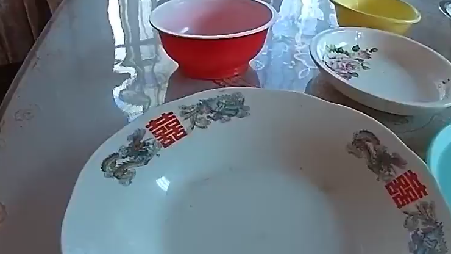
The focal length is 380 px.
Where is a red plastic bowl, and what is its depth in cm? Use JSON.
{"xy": [222, 25], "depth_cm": 36.5}
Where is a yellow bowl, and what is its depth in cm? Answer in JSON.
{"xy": [377, 3], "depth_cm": 45.2}
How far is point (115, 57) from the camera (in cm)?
36.2
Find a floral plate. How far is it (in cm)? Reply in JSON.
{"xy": [259, 237], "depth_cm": 20.2}
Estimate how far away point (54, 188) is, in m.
0.229
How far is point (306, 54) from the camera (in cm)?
37.8
